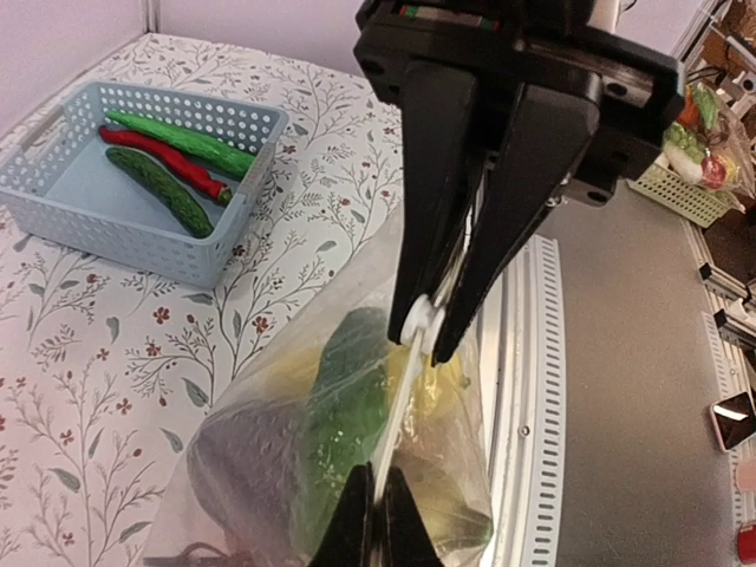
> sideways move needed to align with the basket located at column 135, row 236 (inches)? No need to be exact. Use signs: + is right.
-8
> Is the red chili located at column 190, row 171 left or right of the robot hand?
left
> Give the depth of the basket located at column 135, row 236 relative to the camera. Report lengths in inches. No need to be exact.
12
